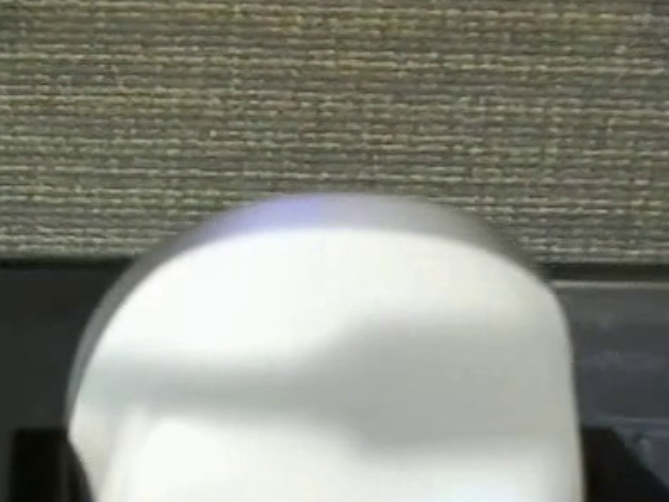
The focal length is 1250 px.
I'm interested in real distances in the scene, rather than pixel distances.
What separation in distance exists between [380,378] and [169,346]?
25 millimetres

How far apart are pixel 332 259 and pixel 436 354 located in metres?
0.017

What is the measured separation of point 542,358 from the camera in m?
0.155

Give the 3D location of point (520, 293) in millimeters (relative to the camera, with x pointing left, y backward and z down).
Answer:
(-21, -157, 5)

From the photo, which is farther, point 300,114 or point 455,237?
point 300,114

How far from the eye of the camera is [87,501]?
5.74 inches

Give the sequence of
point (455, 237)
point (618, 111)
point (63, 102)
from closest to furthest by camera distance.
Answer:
1. point (455, 237)
2. point (63, 102)
3. point (618, 111)

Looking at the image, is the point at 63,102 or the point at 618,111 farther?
the point at 618,111

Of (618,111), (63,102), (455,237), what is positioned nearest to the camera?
(455,237)

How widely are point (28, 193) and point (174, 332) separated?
0.851m

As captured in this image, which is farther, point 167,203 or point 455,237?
point 167,203

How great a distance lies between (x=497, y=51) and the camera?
1.024 meters

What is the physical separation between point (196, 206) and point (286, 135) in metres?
0.089

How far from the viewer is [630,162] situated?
3.492 ft

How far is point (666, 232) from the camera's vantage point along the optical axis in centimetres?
108.3

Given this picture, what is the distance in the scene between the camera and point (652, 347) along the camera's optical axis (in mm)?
293

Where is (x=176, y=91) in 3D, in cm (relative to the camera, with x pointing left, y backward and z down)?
(12.3, -97.8, -12.4)

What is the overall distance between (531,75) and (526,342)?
900 mm

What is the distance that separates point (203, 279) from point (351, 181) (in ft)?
2.866

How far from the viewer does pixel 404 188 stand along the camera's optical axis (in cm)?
103.1

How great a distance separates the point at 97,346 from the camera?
151mm

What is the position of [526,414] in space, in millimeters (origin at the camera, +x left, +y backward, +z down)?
(-22, -152, 19)

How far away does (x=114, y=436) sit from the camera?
14.6cm
